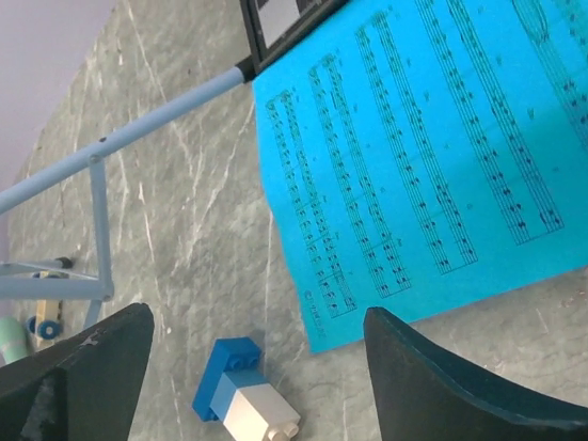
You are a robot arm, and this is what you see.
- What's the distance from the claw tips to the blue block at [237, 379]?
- roughly 0.203 meters
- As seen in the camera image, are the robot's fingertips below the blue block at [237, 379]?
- no
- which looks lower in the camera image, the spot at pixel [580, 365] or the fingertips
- the spot at pixel [580, 365]
